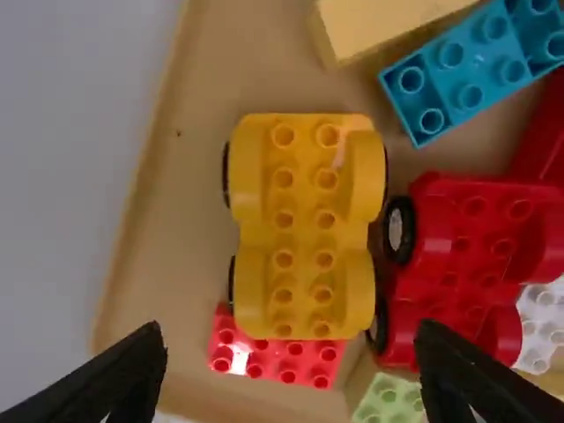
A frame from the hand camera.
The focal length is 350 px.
how far from the red brick at 278,357 are the gripper tips right now
A rough figure will do. -> 3 inches.
